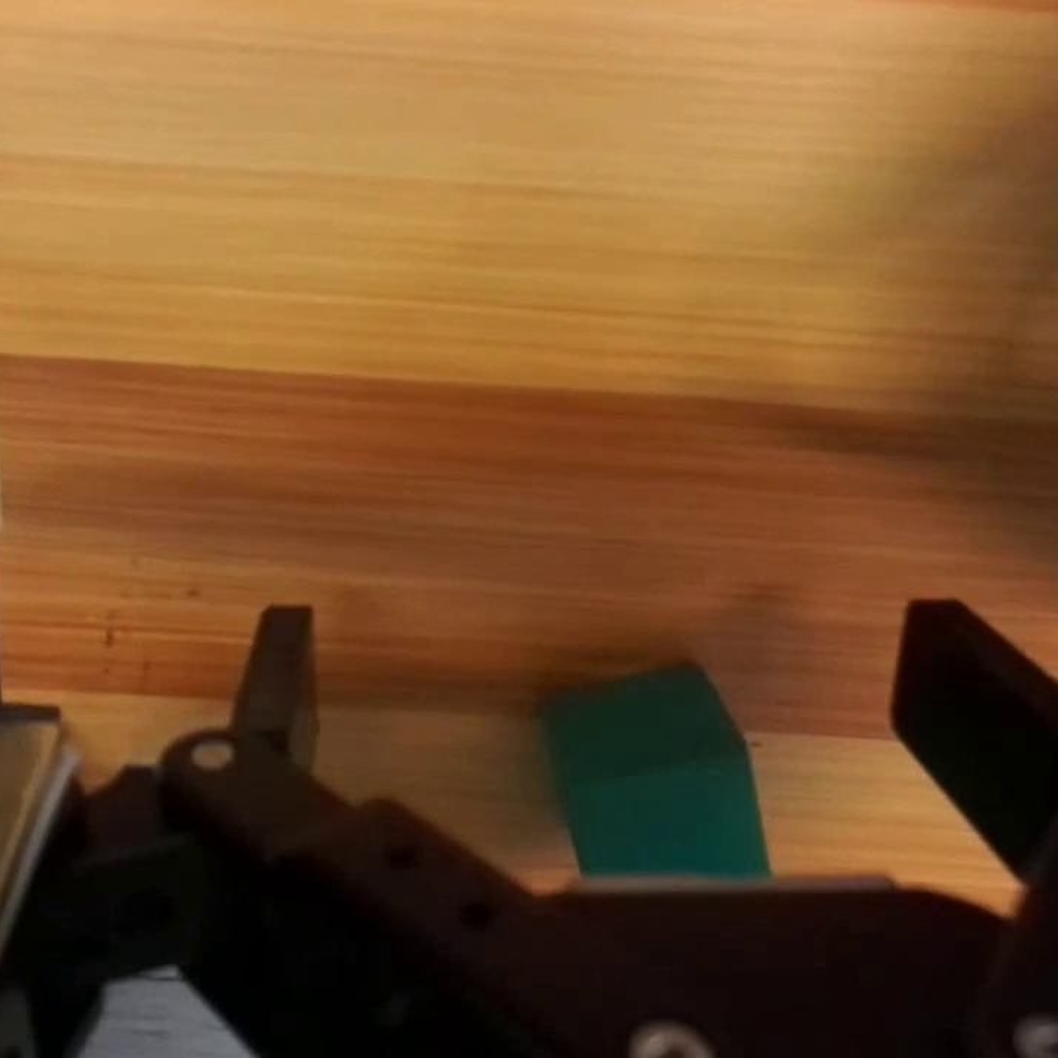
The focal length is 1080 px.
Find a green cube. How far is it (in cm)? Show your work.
Position in the image: (650, 761)
Endpoints: (561, 803), (749, 766)
Size in the image = √((749 − 561)² + (803 − 766)²) = 192 px
Real size ≈ 3.0 cm
Depth = focal length × real size ÷ size in the image = 1080 × 3.0 ÷ 192 = 16.9 cm
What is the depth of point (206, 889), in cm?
11.3
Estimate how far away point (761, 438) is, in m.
0.178
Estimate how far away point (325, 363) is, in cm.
17.4
